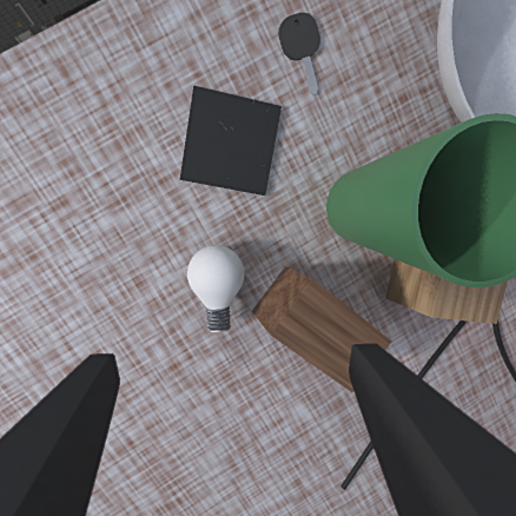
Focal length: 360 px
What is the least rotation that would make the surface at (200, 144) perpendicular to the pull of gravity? 0 deg
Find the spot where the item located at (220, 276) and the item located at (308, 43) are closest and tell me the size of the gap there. 12.4 cm
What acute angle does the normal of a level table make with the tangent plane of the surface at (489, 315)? 90 deg
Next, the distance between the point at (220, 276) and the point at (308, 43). 17.1 cm
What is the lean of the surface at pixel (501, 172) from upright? 6 deg
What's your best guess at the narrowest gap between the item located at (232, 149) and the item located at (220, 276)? 4.1 cm
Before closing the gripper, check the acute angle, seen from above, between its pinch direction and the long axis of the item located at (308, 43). 73 deg
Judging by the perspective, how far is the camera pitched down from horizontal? 74 deg
